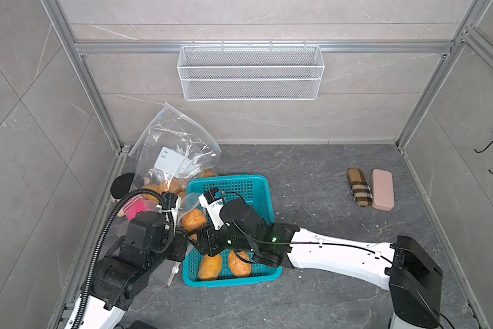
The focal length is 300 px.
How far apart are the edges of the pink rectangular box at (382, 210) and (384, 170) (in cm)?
16.8
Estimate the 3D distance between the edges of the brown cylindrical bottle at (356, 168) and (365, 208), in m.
0.161
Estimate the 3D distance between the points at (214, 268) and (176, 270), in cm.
15.7
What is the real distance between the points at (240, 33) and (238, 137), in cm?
43.4
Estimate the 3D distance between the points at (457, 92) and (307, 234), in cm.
79.0
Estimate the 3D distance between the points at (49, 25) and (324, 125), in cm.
97.8
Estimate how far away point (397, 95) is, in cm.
109.6
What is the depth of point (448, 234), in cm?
102.6
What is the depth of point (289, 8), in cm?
86.0
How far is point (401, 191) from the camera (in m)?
1.091
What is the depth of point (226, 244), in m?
0.663
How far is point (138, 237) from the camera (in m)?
0.518
